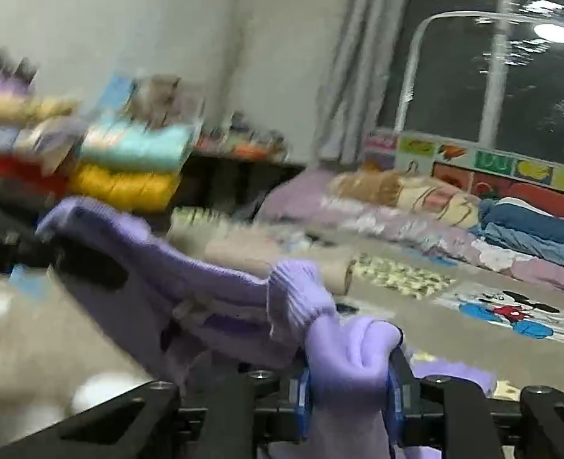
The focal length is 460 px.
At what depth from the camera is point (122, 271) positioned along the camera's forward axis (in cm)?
22.3

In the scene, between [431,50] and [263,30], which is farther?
[263,30]

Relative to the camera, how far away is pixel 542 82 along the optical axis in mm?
1654

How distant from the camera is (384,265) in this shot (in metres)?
1.09

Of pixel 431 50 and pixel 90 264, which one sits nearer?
pixel 90 264

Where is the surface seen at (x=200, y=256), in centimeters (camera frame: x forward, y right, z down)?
(85.6, -15.3, 4.9)

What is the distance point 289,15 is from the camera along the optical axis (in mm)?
2346

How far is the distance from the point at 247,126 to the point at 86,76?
929mm

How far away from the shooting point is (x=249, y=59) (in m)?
2.49

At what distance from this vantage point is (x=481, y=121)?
182.8 centimetres

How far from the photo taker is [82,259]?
0.22m

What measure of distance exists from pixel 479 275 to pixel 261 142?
130.3 centimetres

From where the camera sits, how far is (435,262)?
1276 mm

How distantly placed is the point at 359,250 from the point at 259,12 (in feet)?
5.91

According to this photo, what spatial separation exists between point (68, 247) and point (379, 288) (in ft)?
2.30

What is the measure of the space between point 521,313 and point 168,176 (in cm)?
71.4

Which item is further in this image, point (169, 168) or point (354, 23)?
point (354, 23)

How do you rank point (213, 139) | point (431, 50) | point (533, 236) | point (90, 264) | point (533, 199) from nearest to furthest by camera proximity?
point (90, 264) < point (533, 236) < point (533, 199) < point (431, 50) < point (213, 139)

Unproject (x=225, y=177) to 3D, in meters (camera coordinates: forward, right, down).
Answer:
(2.557, -0.319, -0.287)

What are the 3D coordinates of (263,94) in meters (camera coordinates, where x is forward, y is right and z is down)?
(2.444, -0.115, -0.727)

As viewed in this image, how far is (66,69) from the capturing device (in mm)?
1782

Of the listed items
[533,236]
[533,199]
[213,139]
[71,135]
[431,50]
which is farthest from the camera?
[213,139]

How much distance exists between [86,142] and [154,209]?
6.51 inches
